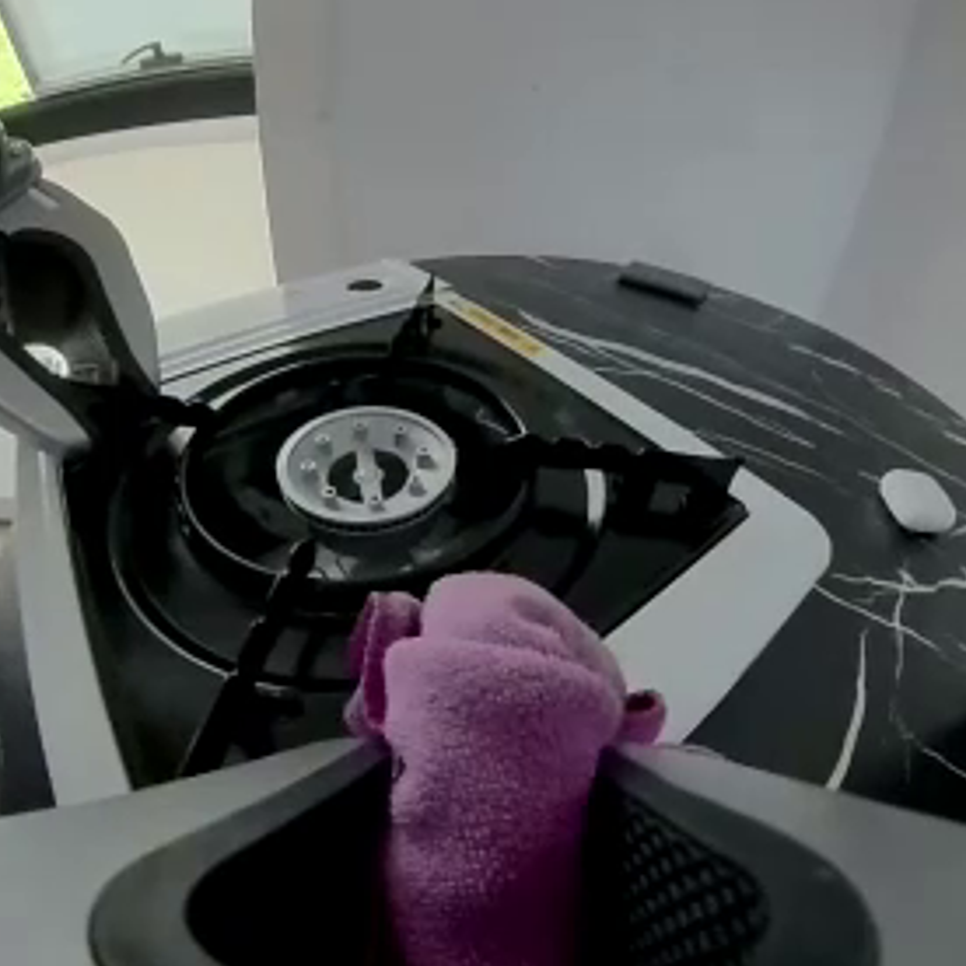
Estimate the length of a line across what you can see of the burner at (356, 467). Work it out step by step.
Physical span ≈ 6.7 cm
Endpoints: (278, 467), (453, 467)
Span in pixels = 453 - 278 = 175 px
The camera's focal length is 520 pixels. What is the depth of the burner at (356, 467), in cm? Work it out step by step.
Distance from the camera = focal length · physical span / span in pixels = 520 · 6.7 / 175 = 19.9 cm
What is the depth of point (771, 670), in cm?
23.2
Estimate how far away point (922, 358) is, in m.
0.713
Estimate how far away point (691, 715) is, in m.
0.142
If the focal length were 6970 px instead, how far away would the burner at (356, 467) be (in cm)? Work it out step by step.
Distance from the camera = focal length · physical span / span in pixels = 6970 · 6.7 / 175 = 266.9 cm
